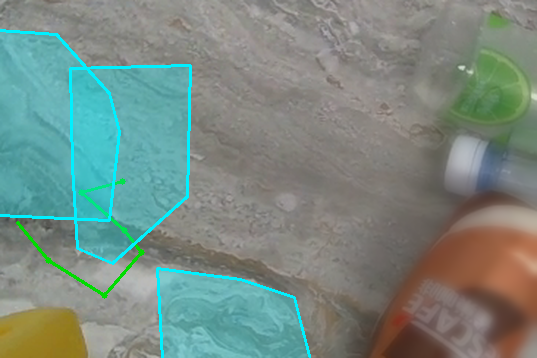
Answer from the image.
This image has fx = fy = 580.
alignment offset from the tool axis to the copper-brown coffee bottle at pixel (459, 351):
3.8 cm to the right; 10.6 cm down
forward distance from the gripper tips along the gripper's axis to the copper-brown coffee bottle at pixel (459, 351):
9.7 cm
